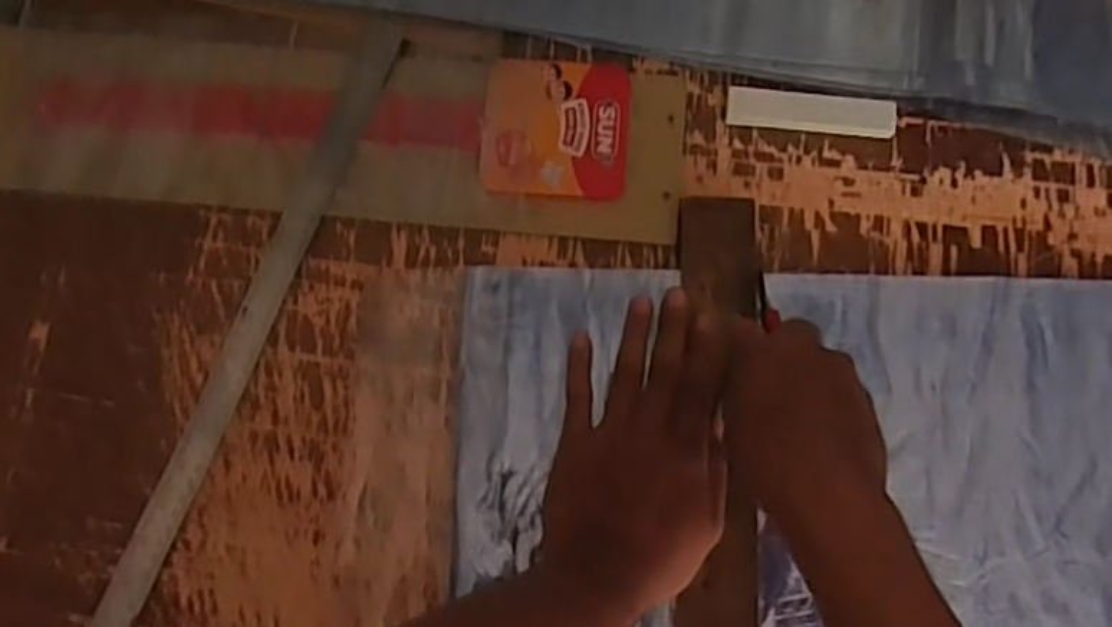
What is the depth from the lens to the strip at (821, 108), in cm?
58.9
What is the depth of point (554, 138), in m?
0.589
